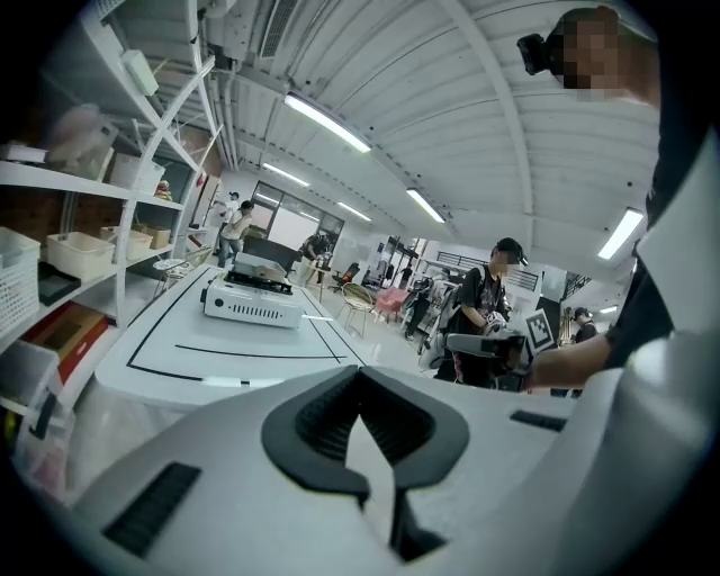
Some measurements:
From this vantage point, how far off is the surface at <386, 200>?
roughly 406.5 centimeters
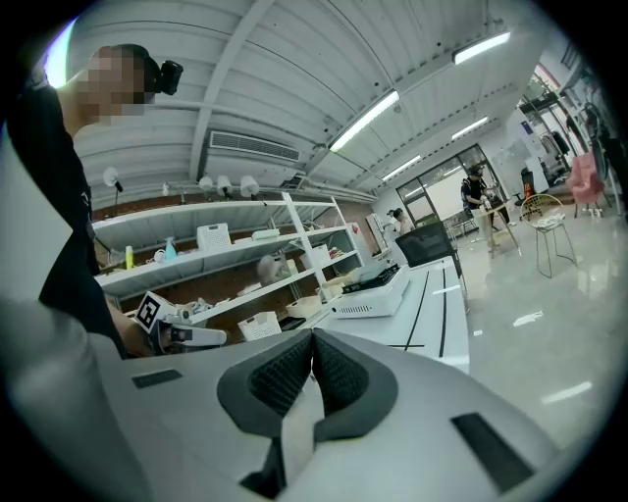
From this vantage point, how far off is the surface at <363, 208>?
roughly 501.5 centimeters
